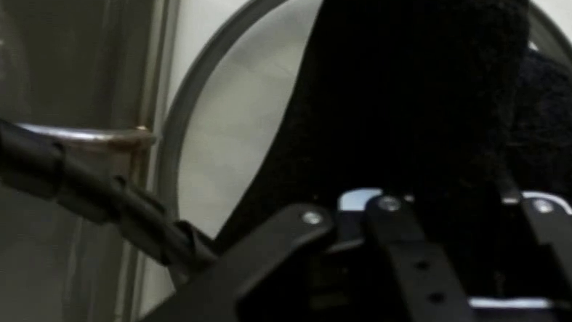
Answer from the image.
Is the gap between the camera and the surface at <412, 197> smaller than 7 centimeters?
no
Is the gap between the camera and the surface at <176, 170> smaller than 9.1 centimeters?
no
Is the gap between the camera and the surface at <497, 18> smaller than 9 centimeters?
no
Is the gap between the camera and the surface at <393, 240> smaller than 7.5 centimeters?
no
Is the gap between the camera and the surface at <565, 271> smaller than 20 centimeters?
yes
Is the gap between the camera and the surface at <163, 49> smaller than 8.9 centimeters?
no
